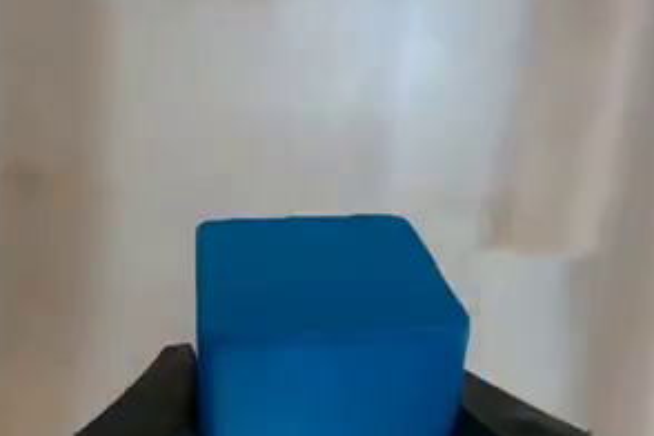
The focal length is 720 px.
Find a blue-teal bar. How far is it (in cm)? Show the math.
Pixel: (332, 388)
Opposite edges: (203, 434), (448, 434)
Span in pixels = 448 − 203 = 245 px
True span ≈ 2.8 cm
Depth = focal length × true span ÷ span in pixels = 720 × 2.8 ÷ 245 = 8.2 cm
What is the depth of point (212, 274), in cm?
8.5
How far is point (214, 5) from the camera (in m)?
0.230
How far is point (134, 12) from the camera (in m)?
0.227
